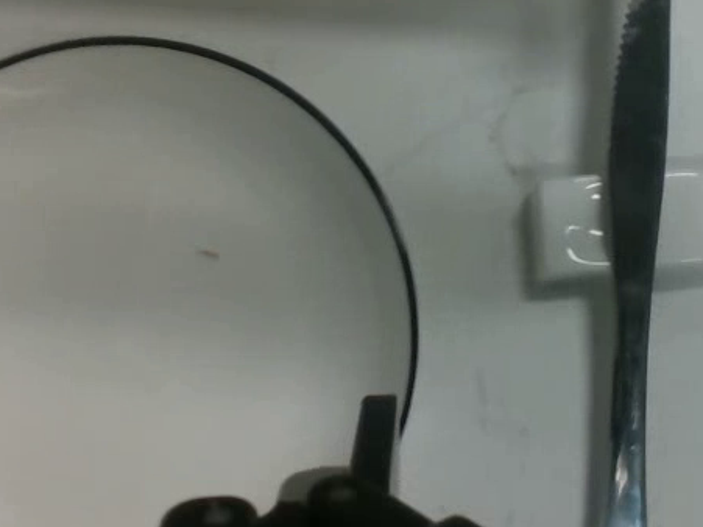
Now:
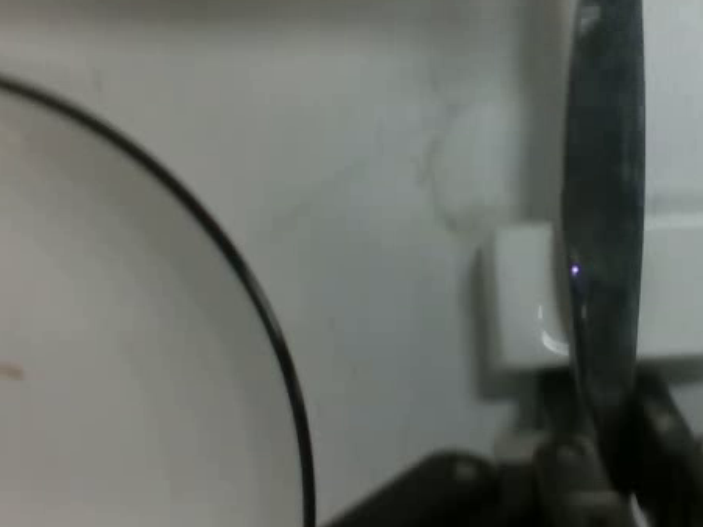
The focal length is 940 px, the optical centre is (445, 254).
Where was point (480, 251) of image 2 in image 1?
[529, 195]
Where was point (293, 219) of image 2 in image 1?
[402, 164]
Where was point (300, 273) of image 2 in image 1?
[405, 201]
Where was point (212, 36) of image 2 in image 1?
[351, 35]
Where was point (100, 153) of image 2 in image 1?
[274, 113]
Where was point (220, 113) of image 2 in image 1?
[354, 88]
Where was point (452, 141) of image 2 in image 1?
[515, 114]
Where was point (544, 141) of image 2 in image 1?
[580, 117]
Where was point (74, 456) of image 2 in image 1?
[252, 314]
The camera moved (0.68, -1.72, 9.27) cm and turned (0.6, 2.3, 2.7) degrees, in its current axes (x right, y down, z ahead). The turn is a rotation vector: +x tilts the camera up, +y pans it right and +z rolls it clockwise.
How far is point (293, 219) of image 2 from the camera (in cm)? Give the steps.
In image 1: (402, 164)
Lens distortion: small
With the camera's turn undone = (402, 164) rotated by (-0.6, -2.3, -2.7) degrees = (360, 177)
Parallax in x = 360 − 293 = 67 px
Pixels from centre = 360 − 445 = -85 px
Depth = (focal length × move right − pixels from centre × move ahead) ÷ parallax = (940 × 0.68 − (-85) × 9.27) ÷ 67 = (639.2 − (-787.95)) ÷ 67 = 1427.15 ÷ 67 = 21.3 cm
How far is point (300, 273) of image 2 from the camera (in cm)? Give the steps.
In image 1: (405, 201)
Lens distortion: small
With the camera's turn undone = (405, 201) rotated by (-0.6, -2.3, -2.7) degrees = (365, 214)
Parallax in x = 365 − 300 = 65 px
Pixels from centre = 365 − 445 = -80 px
Depth = (focal length × move right − pixels from centre × move ahead) ÷ parallax = (940 × 0.68 − (-80) × 9.27) ÷ 65 = (639.2 − (-741.6)) ÷ 65 = 1380.8 ÷ 65 = 21.2 cm
